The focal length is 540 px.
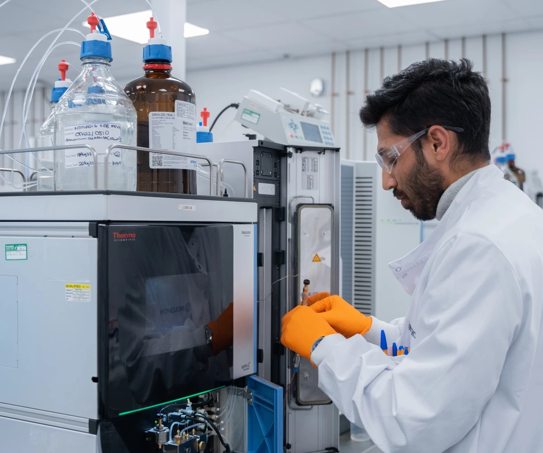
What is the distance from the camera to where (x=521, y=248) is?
0.87 metres

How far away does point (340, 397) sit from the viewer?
98cm

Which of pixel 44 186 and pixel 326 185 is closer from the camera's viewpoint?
pixel 44 186

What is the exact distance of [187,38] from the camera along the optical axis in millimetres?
4086

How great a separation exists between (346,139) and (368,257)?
224cm

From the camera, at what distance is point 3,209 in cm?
95

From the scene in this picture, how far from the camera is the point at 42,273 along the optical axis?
0.89 m

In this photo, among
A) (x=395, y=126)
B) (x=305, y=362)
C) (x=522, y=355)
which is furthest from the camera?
(x=305, y=362)

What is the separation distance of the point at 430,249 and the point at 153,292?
0.60 m

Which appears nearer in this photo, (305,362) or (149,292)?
(149,292)

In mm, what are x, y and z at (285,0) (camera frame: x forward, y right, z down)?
(3244, 85, -1354)

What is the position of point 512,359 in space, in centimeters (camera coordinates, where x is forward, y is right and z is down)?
(88, 39, 22)

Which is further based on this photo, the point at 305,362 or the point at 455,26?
the point at 455,26

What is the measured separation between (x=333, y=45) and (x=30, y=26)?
7.35 ft

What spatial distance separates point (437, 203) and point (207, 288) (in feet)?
1.59

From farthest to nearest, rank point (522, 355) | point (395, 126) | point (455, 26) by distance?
point (455, 26) > point (395, 126) > point (522, 355)

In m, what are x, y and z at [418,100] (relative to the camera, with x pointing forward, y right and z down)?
(1.05, 0.29, -0.24)

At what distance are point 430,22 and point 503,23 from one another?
0.51 metres

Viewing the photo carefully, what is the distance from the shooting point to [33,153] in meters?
1.15

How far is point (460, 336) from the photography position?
32.5 inches

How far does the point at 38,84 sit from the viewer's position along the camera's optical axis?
18.8ft

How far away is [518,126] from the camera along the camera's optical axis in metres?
3.91

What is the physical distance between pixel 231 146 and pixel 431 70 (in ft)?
1.96
